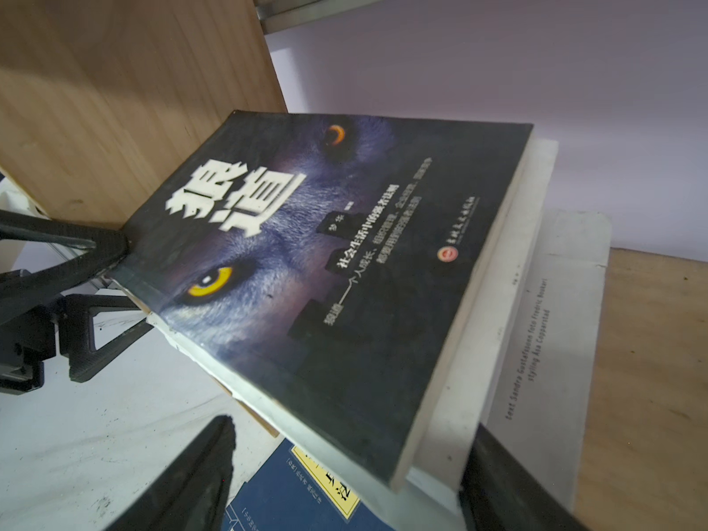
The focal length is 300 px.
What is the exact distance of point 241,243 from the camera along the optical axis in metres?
0.14

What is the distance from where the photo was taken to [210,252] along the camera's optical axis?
14.1 cm

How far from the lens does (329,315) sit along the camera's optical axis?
0.10m

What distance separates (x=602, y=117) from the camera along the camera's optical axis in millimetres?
271

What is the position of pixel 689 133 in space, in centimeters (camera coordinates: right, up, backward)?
(27.2, 10.1, -25.6)

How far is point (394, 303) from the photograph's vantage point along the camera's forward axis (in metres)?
0.10

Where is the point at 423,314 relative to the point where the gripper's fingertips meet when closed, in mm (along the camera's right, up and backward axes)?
(28, 33, -2)

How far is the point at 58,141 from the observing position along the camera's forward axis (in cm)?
15.1

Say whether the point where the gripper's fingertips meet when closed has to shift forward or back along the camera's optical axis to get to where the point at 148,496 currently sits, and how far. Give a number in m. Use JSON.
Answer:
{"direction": "back", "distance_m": 0.033}

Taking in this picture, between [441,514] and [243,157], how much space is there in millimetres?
185

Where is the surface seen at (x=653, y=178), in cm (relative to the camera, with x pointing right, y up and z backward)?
(27.4, 7.5, -28.8)

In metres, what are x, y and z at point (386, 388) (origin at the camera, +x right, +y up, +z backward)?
(0.009, -0.033, -0.087)

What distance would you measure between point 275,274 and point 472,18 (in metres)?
0.28

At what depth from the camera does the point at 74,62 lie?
5.87 inches

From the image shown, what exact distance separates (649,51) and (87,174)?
15.63 inches

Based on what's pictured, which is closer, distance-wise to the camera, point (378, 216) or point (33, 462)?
point (378, 216)

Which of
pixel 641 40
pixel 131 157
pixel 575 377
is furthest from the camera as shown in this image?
pixel 641 40

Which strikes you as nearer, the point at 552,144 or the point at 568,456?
the point at 568,456

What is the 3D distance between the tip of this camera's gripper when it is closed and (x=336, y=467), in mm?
11

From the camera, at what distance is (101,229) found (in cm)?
16.3

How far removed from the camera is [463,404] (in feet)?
0.28

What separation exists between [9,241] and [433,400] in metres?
0.23

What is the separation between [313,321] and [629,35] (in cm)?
31.1

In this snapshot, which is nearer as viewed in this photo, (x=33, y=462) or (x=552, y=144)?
(x=552, y=144)

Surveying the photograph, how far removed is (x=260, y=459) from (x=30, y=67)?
0.40 m

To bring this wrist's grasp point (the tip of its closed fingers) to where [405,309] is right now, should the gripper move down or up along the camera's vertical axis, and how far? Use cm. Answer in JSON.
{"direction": "up", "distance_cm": 3.4}

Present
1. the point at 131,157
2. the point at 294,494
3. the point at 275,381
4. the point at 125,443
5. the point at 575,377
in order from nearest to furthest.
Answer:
1. the point at 275,381
2. the point at 575,377
3. the point at 131,157
4. the point at 294,494
5. the point at 125,443
